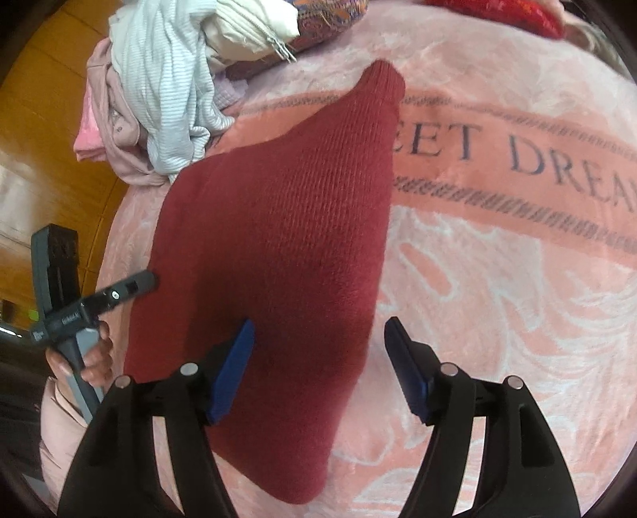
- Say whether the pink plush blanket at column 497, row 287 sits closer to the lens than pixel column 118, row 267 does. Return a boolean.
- true
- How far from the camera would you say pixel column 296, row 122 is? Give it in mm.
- Depth: 255 mm.
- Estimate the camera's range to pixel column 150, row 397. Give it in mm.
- 61 mm from the camera.
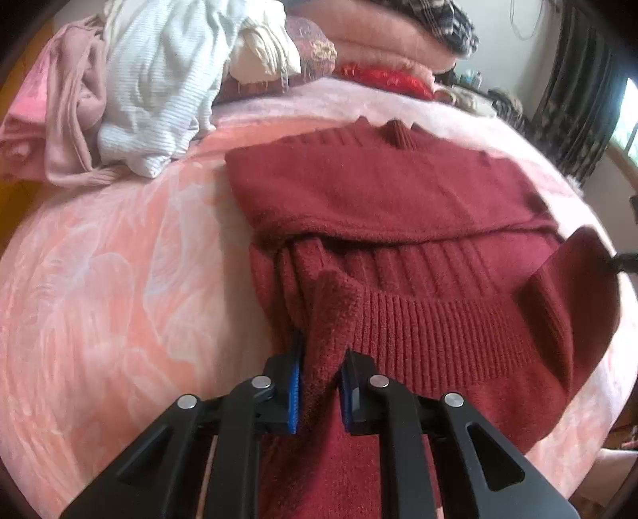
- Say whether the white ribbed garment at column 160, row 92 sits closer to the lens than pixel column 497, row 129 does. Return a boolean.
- true
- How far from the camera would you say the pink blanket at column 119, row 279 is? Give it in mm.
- Depth: 172 mm.
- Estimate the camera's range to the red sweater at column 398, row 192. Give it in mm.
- 219 mm from the camera.
